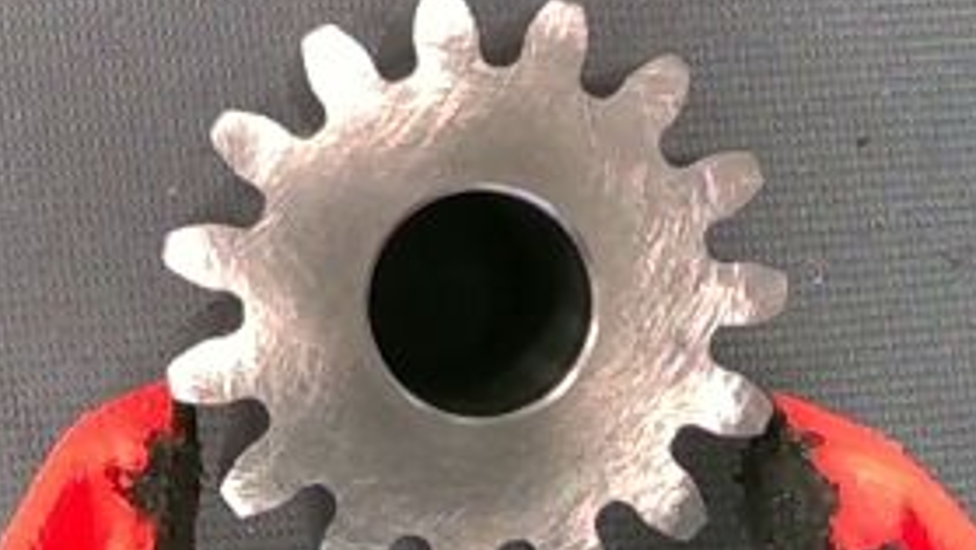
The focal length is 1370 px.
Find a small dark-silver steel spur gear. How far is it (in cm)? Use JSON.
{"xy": [474, 303], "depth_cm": 10.1}
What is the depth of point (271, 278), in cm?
9.7
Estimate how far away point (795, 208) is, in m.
0.112
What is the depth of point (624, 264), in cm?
9.8
